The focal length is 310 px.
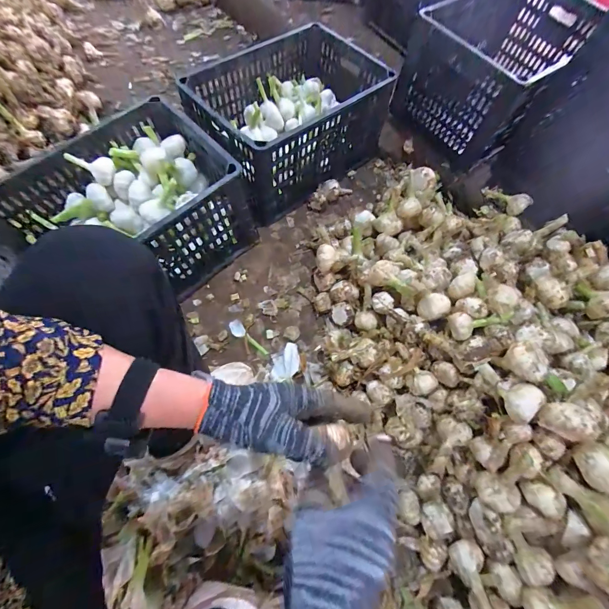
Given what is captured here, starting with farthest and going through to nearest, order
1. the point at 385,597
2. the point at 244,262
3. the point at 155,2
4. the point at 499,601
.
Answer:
the point at 155,2
the point at 244,262
the point at 385,597
the point at 499,601

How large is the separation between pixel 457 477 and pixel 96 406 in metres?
0.582

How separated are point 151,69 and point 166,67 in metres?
0.053

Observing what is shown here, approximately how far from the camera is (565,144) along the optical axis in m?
0.773

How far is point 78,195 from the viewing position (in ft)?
2.126

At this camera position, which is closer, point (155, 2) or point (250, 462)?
point (250, 462)

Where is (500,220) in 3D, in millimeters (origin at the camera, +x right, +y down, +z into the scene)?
(460, -199, 727)

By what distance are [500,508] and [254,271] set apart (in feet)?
2.128

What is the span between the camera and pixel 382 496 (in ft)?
0.790

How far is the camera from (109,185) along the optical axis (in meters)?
0.651

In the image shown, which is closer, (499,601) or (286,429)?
(286,429)

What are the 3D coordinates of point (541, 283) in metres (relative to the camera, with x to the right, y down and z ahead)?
(0.451, -0.041, 0.590)

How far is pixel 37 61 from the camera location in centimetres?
94.7

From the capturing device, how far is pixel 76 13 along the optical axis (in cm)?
114.6

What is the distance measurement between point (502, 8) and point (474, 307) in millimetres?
893

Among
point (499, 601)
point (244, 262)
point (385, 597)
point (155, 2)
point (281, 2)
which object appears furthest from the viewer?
point (155, 2)

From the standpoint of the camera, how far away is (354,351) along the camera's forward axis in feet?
2.008

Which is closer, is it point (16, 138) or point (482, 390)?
point (482, 390)

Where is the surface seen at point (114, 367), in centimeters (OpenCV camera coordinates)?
(-15.9, 5.3, 25.8)

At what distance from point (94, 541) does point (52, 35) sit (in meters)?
1.425

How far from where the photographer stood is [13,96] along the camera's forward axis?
2.712ft

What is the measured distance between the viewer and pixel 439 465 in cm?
52.8

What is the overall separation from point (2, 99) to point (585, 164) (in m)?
1.509
